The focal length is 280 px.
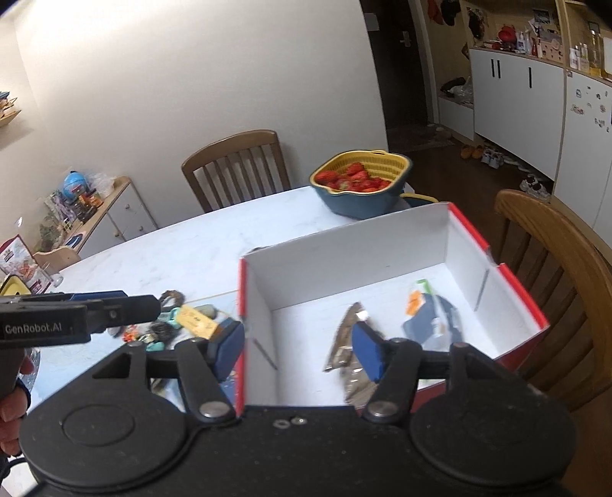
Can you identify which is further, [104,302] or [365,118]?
[365,118]

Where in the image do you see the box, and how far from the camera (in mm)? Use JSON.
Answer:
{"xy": [451, 245], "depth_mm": 353}

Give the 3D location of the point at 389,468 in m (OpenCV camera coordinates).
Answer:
(0.016, 0.037, 0.039)

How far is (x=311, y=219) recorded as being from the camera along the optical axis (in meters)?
0.566

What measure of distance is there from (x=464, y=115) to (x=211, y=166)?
90.93 inches

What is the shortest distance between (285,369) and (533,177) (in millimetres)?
2218

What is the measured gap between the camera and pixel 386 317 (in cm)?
35.8

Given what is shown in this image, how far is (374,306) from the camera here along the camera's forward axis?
1.234 ft

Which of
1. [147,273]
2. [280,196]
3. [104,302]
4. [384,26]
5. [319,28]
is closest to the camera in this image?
[104,302]

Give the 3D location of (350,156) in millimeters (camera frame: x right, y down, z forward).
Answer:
(108, -228, 582)

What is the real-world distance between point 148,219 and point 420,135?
2.572 m

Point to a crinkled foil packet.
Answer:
[346, 344]

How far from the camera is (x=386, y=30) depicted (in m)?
2.046

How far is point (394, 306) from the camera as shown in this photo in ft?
1.201

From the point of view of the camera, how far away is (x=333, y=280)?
0.392 meters

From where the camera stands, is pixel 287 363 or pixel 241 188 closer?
pixel 287 363

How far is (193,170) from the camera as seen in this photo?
46.09 inches

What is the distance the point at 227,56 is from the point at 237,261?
0.990 meters

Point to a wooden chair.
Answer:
(550,275)

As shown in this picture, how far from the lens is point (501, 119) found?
160.0cm
